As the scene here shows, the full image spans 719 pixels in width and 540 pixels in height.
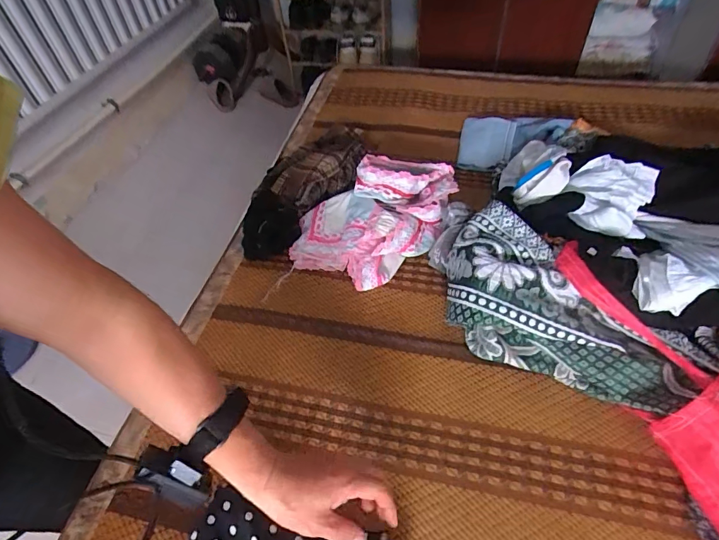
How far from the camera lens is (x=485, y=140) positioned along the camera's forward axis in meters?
0.97

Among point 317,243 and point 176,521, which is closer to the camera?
point 176,521

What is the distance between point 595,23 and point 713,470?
2543 millimetres

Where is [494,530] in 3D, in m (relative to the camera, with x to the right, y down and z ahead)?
(0.151, 0.292, 0.471)

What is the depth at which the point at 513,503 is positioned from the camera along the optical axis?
487 mm

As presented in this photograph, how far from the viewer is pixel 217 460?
38.2 centimetres

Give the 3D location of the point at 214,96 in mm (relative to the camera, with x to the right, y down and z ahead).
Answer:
(-738, -882, 2129)

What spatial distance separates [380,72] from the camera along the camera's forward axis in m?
1.13

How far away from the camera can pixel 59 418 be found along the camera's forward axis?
55.4 cm

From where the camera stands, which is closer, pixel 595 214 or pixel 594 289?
pixel 594 289

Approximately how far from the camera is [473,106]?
111.7 centimetres

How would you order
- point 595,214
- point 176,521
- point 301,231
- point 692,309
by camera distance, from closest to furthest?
point 176,521
point 692,309
point 595,214
point 301,231

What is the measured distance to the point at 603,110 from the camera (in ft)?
3.59

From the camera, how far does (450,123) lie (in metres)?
0.98

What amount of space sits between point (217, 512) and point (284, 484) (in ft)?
0.43

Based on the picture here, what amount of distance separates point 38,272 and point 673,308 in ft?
2.24

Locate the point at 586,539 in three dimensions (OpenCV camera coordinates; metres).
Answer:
(0.251, 0.298, 0.464)

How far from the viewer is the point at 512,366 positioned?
1.868 feet

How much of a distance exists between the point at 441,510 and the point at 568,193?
1.718ft

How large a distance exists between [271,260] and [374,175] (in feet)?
0.78

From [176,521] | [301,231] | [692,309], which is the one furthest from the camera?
[301,231]

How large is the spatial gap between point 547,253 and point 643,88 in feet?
3.00
